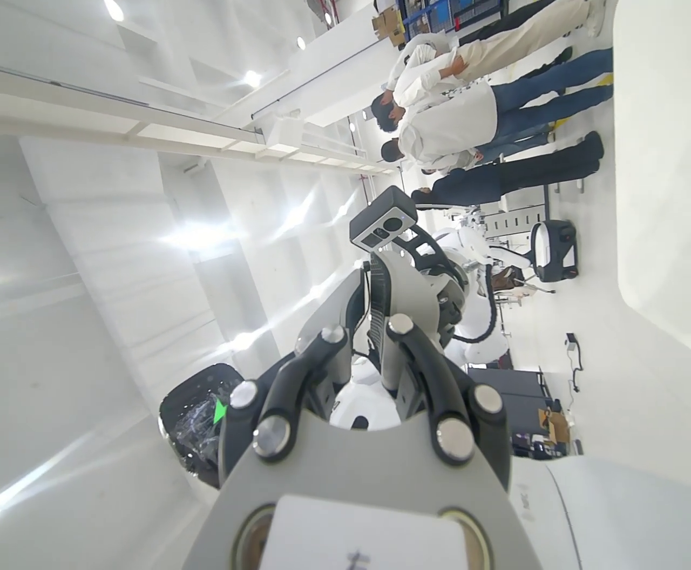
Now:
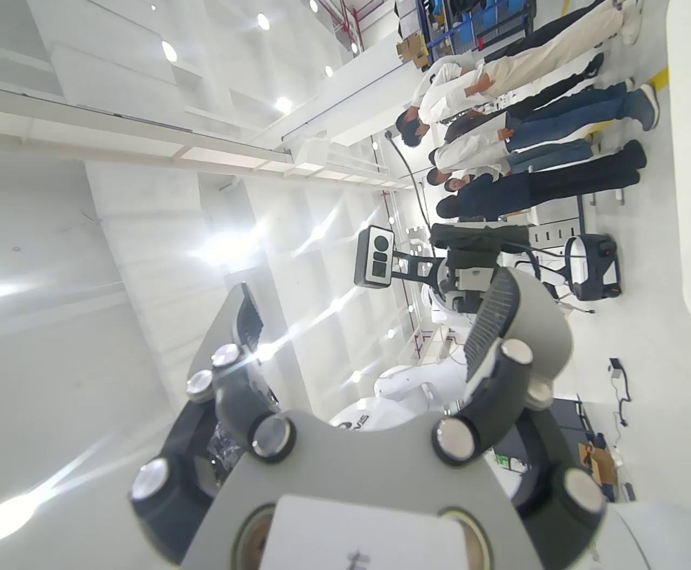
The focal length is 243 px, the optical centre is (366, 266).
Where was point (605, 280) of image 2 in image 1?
[565, 263]
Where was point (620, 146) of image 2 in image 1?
[581, 136]
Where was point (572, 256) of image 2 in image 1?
[537, 240]
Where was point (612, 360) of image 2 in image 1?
[568, 335]
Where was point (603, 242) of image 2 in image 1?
[564, 228]
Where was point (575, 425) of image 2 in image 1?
[536, 393]
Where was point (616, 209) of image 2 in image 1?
[577, 197]
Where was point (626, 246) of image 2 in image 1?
[584, 232]
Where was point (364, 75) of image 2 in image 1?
[338, 50]
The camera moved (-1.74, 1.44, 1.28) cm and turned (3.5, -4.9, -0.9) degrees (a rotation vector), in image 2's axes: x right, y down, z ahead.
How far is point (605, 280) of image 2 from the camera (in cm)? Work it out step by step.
Match in image 1: (565, 263)
Lens distortion: small
Corrected for the turn = (565, 263) rotated by (-3.5, 4.9, 0.9) degrees = (603, 282)
Parallax in x = 603 - 605 = -2 px, too small to triangulate
Estimated depth ~ 245.4 cm
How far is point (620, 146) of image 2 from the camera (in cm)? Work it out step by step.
Match in image 1: (581, 136)
Lens distortion: small
Corrected for the turn = (581, 136) rotated by (-3.5, 4.9, 0.9) degrees = (615, 148)
Parallax in x = 615 - 620 = -5 px, too small to triangulate
Estimated depth ~ 197.2 cm
